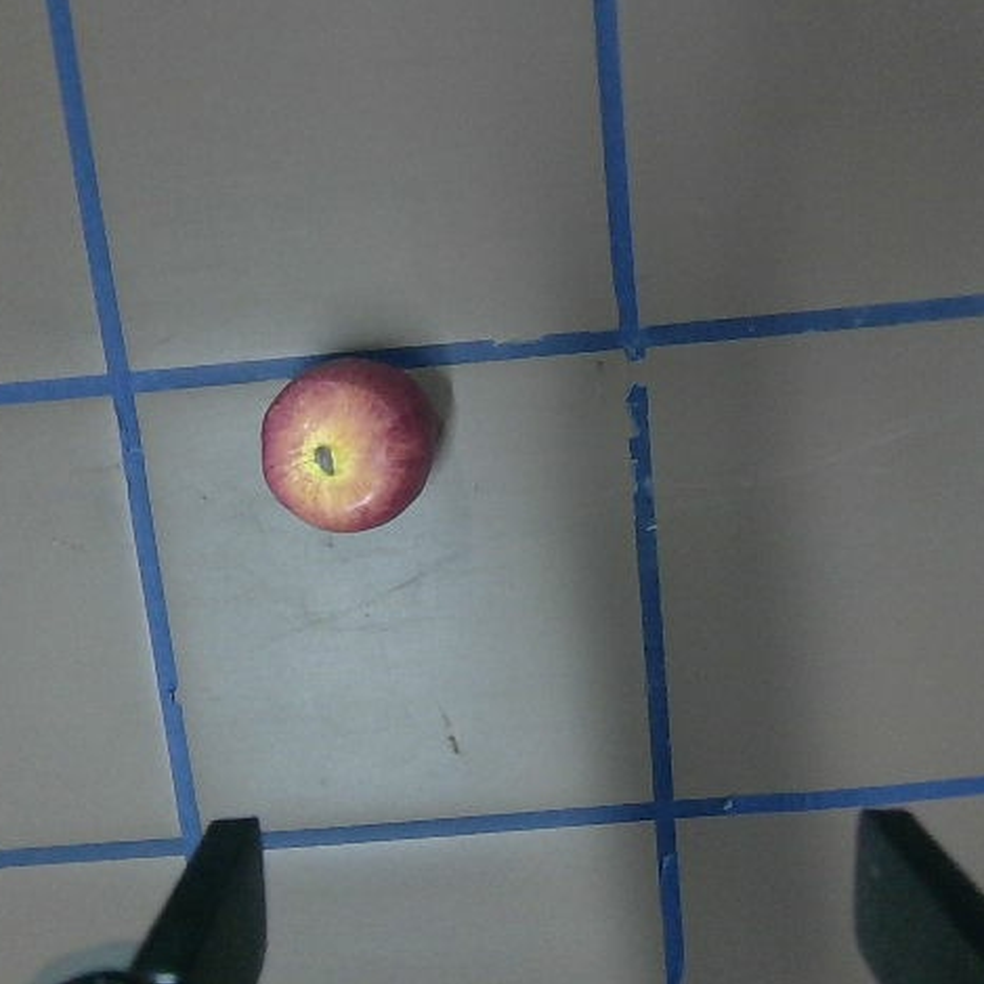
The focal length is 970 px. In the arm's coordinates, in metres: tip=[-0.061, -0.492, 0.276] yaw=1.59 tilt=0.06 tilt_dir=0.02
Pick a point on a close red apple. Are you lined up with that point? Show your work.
Close red apple: pixel (353, 429)
Where the gripper would land: (508, 493)
Offset right in the image: about -0.064 m
Offset up in the image: about 0.038 m
Image right, in the arm's axes = (cos(yaw), sin(yaw)) = (cos(1.59), sin(1.59)) = (-0.019, 1.000)
Image up, in the arm's axes = (-sin(yaw), cos(yaw)) = (-1.000, -0.019)
Move = offset right * image right + offset up * image up = -0.064 * (-0.019, 1.000) + 0.038 * (-1.000, -0.019) = (-0.037, -0.065) m
New position = tip + move = (-0.061, -0.492) + (-0.037, -0.065) = (-0.098, -0.557) m
Length of the move = sqrt((-0.037)^2 + (-0.065)^2) = 0.075 m
Lined up (within 0.02 m)? 0.075 >= 0.02, so no
